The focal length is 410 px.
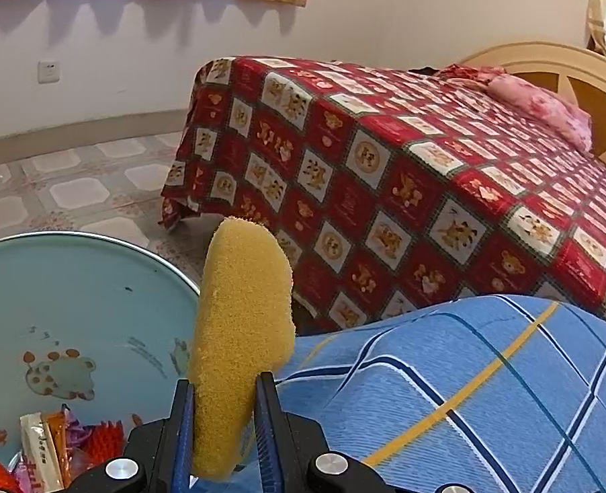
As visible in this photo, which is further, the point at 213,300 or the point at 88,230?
the point at 88,230

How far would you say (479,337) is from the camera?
0.880 feet

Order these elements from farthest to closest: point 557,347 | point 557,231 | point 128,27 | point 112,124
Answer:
point 112,124 > point 128,27 > point 557,231 > point 557,347

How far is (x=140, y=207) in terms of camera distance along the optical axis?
1.308 m

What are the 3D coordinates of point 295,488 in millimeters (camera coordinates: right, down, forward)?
(0, 44, 67)

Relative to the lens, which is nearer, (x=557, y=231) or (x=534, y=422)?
(x=534, y=422)

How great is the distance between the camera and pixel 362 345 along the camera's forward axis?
11.33 inches

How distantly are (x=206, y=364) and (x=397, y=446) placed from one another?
0.118m

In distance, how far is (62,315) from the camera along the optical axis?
0.923 ft

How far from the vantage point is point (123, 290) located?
0.898 ft

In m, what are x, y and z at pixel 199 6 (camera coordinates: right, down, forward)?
(-0.397, -1.065, 1.565)

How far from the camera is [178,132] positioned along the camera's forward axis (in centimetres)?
186.9

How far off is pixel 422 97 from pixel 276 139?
0.483 m

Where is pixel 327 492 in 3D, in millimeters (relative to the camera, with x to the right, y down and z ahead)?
(6, 44, 67)

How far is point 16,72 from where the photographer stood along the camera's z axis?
116.9cm

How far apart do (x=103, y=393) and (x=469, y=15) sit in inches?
109.13

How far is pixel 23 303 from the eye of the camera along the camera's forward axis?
0.258 metres

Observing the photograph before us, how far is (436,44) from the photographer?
7.924ft

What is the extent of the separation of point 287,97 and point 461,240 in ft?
1.406

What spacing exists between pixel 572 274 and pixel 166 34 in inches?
66.73

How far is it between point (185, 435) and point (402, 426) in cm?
14.3

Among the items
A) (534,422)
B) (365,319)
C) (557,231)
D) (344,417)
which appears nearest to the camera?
(344,417)

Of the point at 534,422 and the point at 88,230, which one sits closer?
the point at 534,422
